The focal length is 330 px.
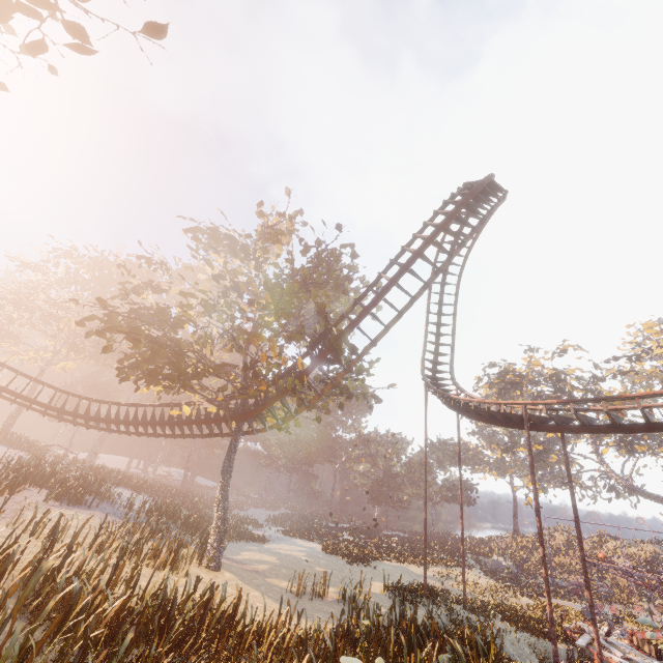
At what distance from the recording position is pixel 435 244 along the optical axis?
51.0 ft

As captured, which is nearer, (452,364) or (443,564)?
(452,364)

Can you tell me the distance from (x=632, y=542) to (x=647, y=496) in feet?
18.6

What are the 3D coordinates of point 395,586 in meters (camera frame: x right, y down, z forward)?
(3.58, 14.35, 18.62)

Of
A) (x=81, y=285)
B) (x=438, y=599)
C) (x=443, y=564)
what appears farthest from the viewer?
(x=81, y=285)

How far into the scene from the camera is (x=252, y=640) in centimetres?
923

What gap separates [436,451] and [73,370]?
75829 mm

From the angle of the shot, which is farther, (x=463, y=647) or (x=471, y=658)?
(x=463, y=647)

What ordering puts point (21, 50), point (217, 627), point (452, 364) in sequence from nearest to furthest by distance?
point (21, 50), point (217, 627), point (452, 364)

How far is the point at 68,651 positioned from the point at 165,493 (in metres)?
37.8

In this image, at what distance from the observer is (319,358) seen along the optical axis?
1570 centimetres

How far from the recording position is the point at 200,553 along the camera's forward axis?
52.2 ft

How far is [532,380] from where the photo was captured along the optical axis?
140 ft

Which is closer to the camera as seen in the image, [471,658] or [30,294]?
[471,658]

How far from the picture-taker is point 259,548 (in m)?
24.8

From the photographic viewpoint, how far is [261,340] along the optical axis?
14.4 meters

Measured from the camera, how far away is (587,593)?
11.7 meters

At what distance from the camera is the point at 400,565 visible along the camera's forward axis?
26938 millimetres

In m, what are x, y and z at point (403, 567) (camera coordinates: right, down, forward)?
(5.75, 18.83, 26.48)

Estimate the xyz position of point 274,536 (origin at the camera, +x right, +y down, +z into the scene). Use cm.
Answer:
(-552, 1965, 3184)

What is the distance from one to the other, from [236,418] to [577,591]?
115 feet

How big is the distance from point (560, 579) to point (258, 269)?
44.3 m

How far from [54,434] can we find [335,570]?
69.1 meters
